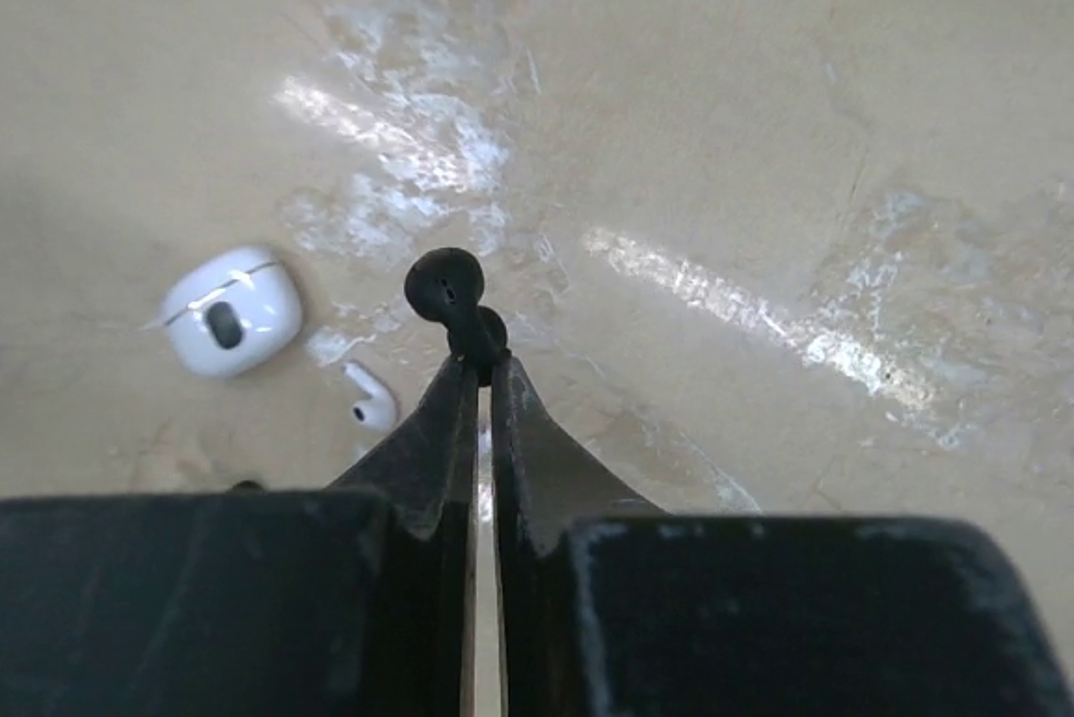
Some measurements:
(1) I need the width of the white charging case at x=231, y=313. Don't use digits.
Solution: five centimetres
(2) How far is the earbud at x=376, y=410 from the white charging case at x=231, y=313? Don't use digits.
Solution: seven centimetres
